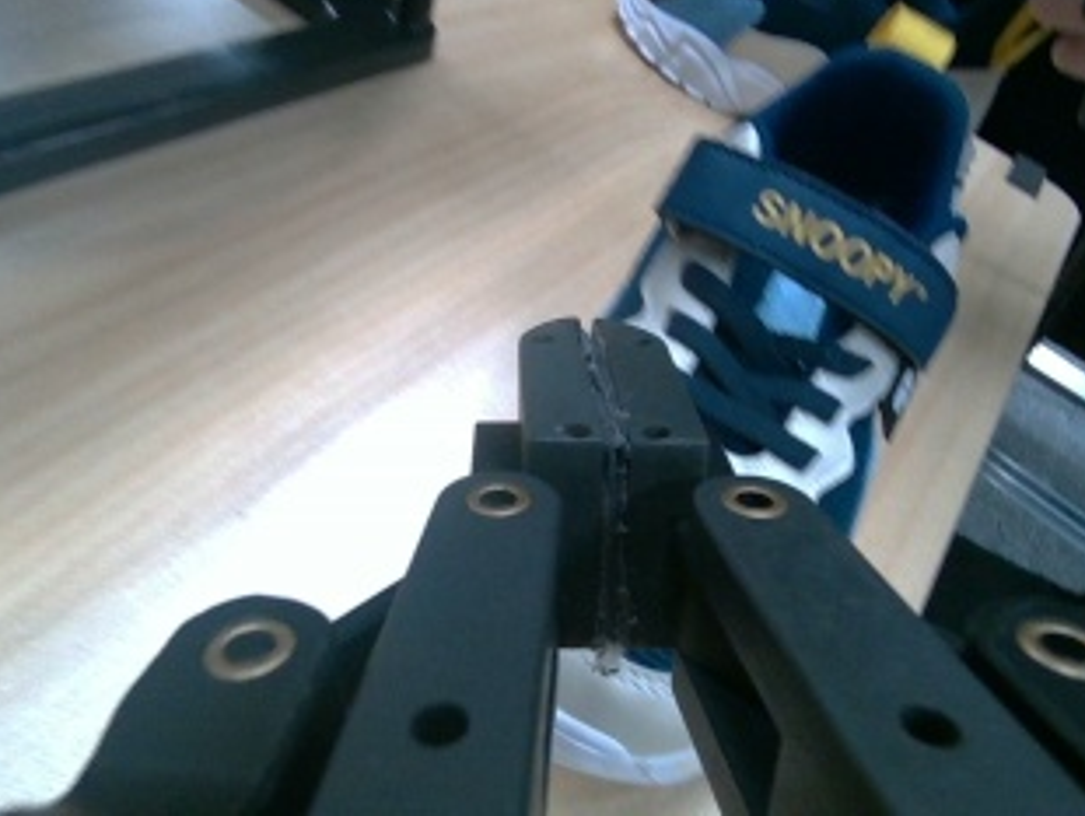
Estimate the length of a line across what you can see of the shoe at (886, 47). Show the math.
True size ≈ 18.0 cm
Opposite edges: (635, 47), (1027, 47)
Size in pixels = 1027 - 635 = 392 px
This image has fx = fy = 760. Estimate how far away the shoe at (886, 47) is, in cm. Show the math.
Distance = focal length * true size / size in pixels = 760 * 18.0 / 392 = 34.9 cm
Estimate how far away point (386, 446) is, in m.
0.209
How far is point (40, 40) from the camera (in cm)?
27.5
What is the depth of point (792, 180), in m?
0.166
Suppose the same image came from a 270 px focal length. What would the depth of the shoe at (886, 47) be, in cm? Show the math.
Distance = focal length * true size / size in pixels = 270 * 18.0 / 392 = 12.4 cm
